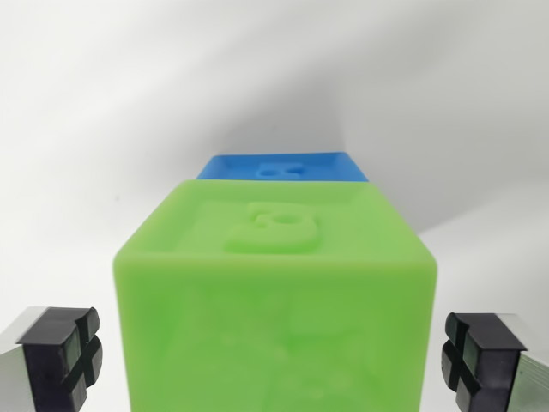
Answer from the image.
**Question:** What is the depth value of the spot at pixel (x=66, y=340)?
**Answer:** 3.6 in

**Question:** How far is the spot at pixel (x=431, y=149) from me, looking through this camera?
**Answer:** 6.6 in

**Question:** Measure the straight-line distance from the spot at pixel (x=243, y=282) to the spot at pixel (x=66, y=340).
**Answer:** 1.8 in

**Question:** Can you tell how far the spot at pixel (x=5, y=291) is from the camera?
**Answer:** 7.5 in

**Question:** Does the camera see the spot at pixel (x=55, y=59) at a greater distance than the spot at pixel (x=243, y=282)? (yes/no)
**Answer:** yes

**Question:** distance from camera to the spot at pixel (x=454, y=73)?
**Answer:** 6.3 in

